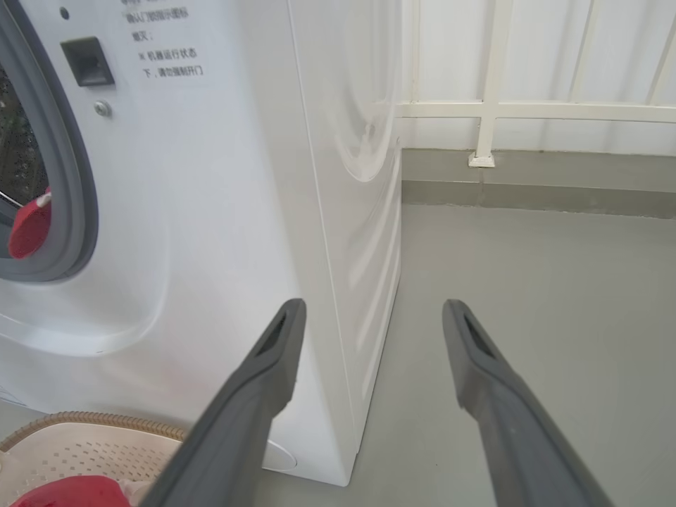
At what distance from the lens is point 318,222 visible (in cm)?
21.7

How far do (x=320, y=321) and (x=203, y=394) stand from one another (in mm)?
147

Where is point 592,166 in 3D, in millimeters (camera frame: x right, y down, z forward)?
(690, -237, 885)

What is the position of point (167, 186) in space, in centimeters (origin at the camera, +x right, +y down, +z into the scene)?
(-8.3, -3.3, 17.3)

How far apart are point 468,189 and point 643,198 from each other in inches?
17.04

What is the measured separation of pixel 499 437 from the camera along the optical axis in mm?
63

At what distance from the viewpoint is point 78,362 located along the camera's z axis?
1.104ft

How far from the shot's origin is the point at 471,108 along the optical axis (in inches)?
32.46

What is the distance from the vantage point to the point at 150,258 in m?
0.239

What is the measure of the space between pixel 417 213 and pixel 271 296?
0.744 meters

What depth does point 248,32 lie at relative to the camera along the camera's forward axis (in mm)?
128

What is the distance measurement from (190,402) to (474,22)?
958 millimetres

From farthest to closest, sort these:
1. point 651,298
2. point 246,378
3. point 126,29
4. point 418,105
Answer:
point 418,105 > point 651,298 > point 126,29 > point 246,378

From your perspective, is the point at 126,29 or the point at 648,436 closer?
the point at 126,29

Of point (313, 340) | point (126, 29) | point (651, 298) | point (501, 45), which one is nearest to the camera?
point (126, 29)

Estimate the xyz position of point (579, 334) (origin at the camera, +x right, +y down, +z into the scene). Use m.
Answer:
(0.401, 0.136, 0.545)

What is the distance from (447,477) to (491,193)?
0.672m

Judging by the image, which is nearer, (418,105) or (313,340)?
(313,340)

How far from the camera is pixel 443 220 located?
0.857m

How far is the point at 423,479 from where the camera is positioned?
40.3 cm

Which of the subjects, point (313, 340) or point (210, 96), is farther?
point (313, 340)

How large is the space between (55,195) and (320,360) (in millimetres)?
203

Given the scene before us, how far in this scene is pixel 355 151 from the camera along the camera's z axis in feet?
0.923
